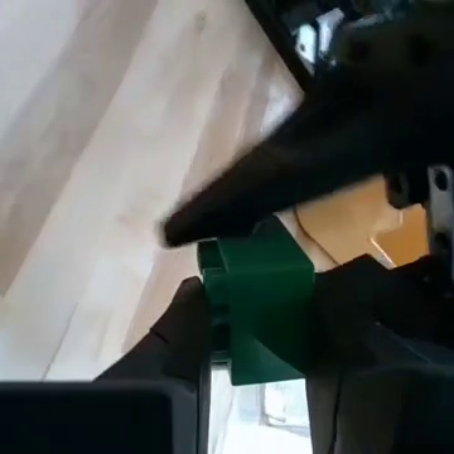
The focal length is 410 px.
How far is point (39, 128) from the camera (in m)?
0.25
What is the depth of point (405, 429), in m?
0.04
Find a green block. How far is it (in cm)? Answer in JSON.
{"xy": [257, 270], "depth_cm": 9.0}
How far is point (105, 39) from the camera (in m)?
0.30
